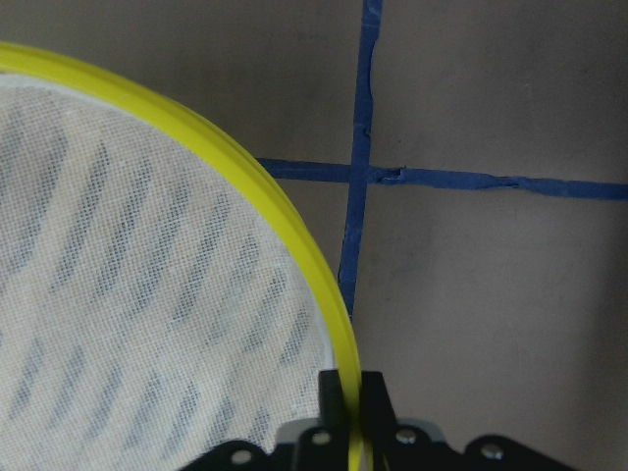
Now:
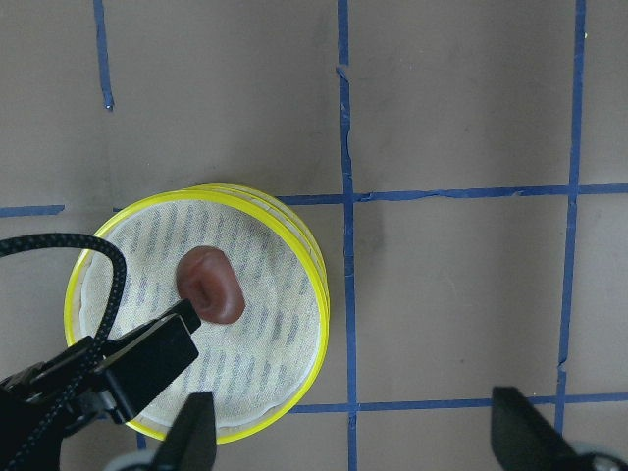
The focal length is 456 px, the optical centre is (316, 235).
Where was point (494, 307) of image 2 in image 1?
[578, 386]
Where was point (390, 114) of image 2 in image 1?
[456, 20]
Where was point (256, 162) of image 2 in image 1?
[185, 82]
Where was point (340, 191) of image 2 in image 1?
[346, 160]
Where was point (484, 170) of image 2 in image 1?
[603, 149]
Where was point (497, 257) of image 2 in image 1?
[597, 304]
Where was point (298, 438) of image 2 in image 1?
out of view
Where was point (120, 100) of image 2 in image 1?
out of view
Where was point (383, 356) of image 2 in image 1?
hidden
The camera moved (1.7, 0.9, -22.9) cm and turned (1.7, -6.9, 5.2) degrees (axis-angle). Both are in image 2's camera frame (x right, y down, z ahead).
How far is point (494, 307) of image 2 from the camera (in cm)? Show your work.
Match in image 1: (578, 386)
Lens distortion: small
With the camera's turn undone = (578, 386) rotated by (-1.7, 6.9, -5.2) degrees = (675, 385)
Shift in x = 675 - 494 = 181 px
Pixels from centre = 675 - 316 = 359 px
Depth = (focal length * move right - pixels from centre * move ahead) / shift = (456 * 1.7 - 359 * (-22.9)) / 181 = (775.2 - (-8221.1)) / 181 = 8996.3 / 181 = 49.7 cm
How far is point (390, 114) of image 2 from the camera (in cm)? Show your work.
Match in image 1: (456, 20)
Lens distortion: small
With the camera's turn undone = (456, 20) rotated by (-1.7, 6.9, -5.2) degrees = (496, 13)
Shift in x = 496 - 390 = 106 px
Pixels from centre = 496 - 316 = 180 px
Depth = (focal length * move right - pixels from centre * move ahead) / shift = (456 * 1.7 - 180 * (-22.9)) / 106 = (775.2 - (-4122)) / 106 = 4897.2 / 106 = 46.2 cm
